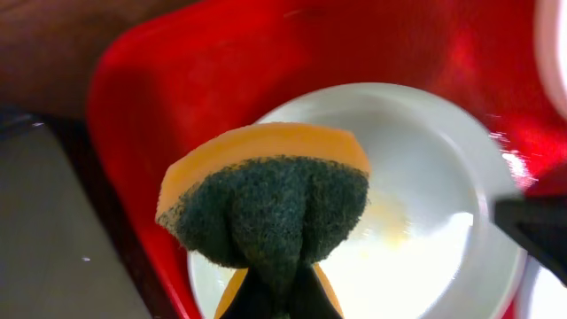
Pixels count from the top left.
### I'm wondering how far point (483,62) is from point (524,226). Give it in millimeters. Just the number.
95

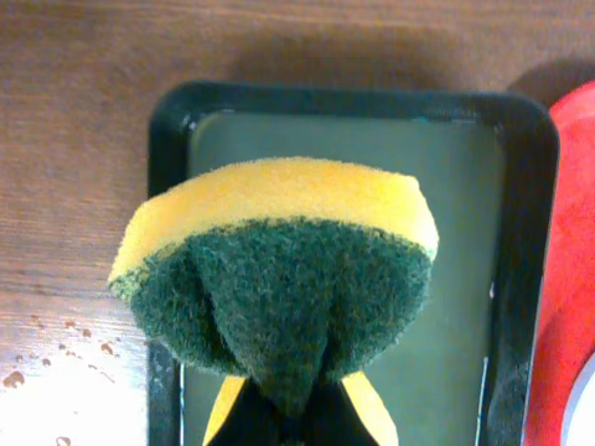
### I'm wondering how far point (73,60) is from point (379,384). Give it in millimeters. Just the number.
260

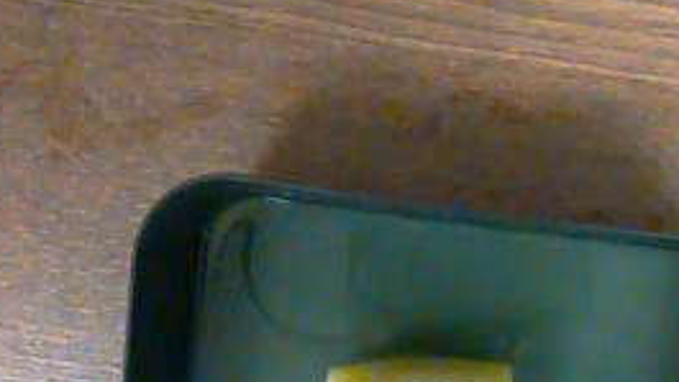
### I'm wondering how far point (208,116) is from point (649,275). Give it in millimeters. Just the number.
149

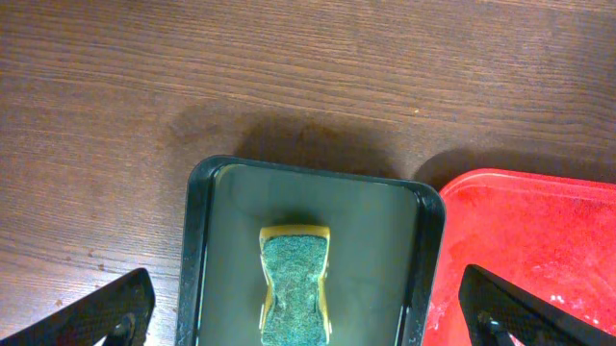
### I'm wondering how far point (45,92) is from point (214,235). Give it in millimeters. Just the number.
191

